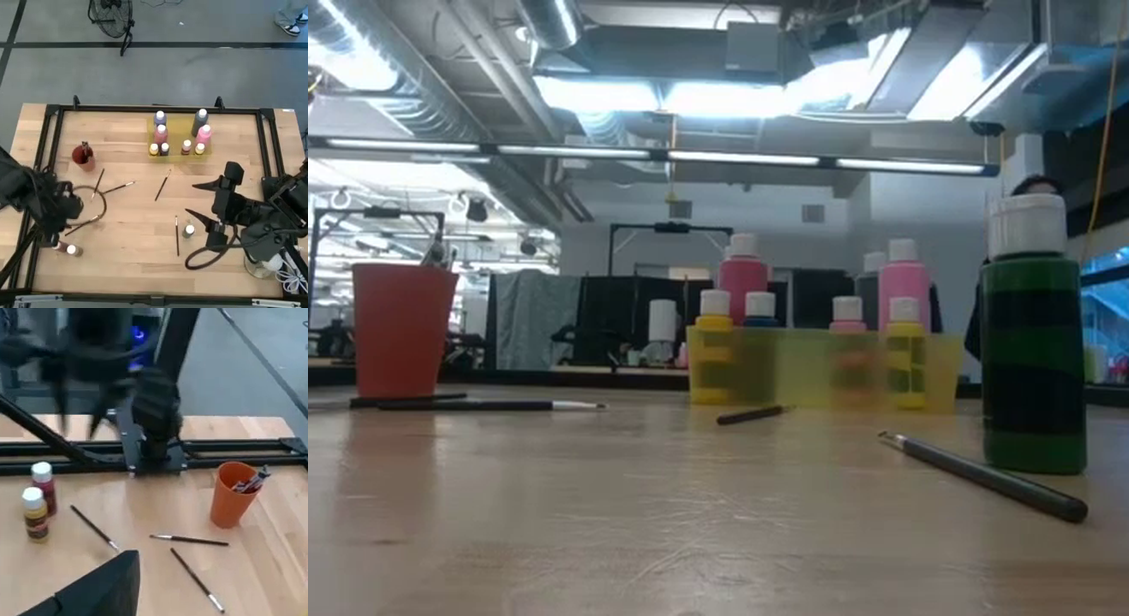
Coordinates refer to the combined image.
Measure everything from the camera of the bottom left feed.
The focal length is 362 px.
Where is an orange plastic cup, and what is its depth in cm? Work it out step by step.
Pixel: (235, 497)
Opposite edges: (229, 528), (241, 463)
Size in pixels = sqrt((241 - 229)^2 + (528 - 463)^2) = 66 px
Actual size ≈ 12.1 cm
Depth = focal length * actual size / size in pixels = 362 * 12.1 / 66 = 66.4 cm
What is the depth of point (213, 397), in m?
2.65
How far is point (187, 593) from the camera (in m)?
0.57
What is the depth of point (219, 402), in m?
2.62
